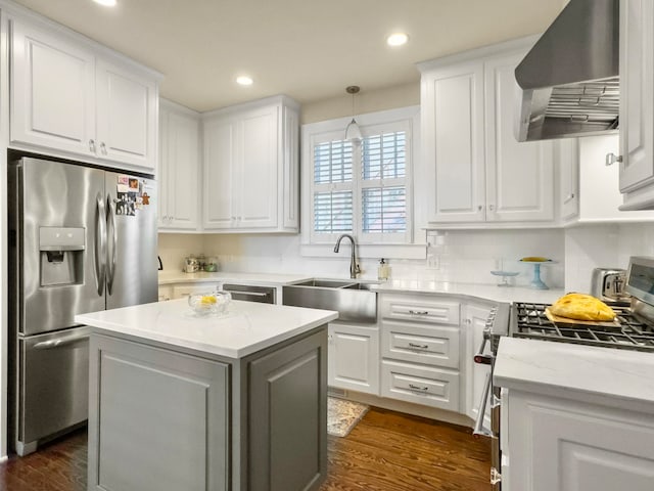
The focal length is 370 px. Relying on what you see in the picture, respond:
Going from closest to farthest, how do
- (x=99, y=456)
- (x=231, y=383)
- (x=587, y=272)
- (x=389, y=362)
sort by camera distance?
(x=231, y=383) → (x=99, y=456) → (x=587, y=272) → (x=389, y=362)

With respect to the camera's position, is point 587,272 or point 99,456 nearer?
point 99,456

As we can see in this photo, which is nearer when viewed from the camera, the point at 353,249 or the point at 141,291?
the point at 141,291

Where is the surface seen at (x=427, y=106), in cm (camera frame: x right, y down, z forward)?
(76, -104, 278)

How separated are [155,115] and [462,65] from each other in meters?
2.37

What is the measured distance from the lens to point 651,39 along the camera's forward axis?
2.90 feet

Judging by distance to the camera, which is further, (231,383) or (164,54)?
(164,54)

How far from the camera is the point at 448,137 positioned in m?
2.71

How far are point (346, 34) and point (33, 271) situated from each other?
2.39 m

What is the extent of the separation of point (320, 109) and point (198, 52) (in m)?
1.28

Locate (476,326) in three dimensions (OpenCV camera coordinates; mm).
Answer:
(952, 516, 2342)

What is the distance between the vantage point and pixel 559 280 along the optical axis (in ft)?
8.68

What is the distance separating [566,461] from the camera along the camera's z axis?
0.87m

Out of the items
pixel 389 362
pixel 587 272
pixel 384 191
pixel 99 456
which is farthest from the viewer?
pixel 384 191

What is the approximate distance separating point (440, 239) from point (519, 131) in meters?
1.63

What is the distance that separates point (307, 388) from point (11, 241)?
6.14ft

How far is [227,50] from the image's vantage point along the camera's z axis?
8.60 ft

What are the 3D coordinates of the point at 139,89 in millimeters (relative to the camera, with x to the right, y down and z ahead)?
(-1433, -1191, 2814)

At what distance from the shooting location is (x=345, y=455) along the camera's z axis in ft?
7.06

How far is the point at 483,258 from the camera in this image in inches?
115

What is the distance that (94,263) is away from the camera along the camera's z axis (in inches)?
95.0

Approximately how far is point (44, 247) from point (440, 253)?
2760mm

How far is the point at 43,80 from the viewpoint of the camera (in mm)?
2207
